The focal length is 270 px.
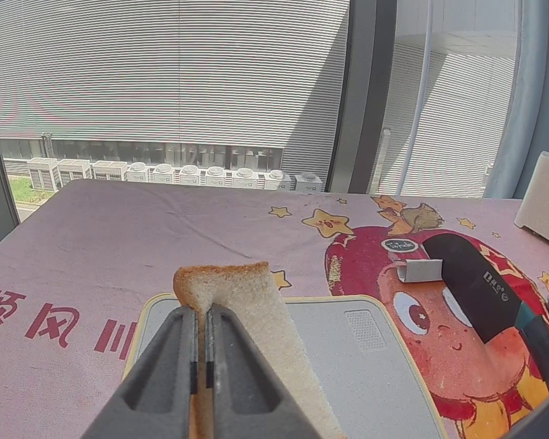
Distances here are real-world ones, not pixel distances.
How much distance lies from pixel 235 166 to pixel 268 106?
23.0 centimetres

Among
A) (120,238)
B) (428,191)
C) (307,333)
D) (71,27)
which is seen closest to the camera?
(307,333)

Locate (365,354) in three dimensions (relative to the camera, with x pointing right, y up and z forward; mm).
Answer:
(91, -130, 259)

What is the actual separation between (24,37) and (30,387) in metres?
1.072

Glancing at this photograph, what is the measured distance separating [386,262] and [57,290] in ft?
1.396

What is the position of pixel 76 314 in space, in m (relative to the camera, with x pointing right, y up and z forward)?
(-0.192, -0.107, 0.226)

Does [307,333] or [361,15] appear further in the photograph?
[361,15]

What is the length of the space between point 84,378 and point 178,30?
0.844 m

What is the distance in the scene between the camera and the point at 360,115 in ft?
2.550

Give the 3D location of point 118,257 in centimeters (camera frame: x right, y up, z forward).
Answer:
(-19.3, -5.4, 31.0)

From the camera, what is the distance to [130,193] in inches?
17.70

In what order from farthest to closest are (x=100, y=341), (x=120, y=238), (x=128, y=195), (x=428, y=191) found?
(x=428, y=191) → (x=128, y=195) → (x=120, y=238) → (x=100, y=341)

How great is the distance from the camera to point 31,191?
0.851 meters

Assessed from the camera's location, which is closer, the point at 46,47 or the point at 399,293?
the point at 399,293

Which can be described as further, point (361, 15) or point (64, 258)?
point (361, 15)

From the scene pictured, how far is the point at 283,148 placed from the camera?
2.918 feet

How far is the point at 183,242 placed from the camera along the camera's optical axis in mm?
363

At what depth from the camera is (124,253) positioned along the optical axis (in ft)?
1.045

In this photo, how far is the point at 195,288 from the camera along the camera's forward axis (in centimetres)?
9.3

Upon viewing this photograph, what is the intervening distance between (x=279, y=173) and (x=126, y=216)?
62.2cm

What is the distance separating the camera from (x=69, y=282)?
0.255 m

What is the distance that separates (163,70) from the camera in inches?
27.51

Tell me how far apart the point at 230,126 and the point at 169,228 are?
54.1 centimetres
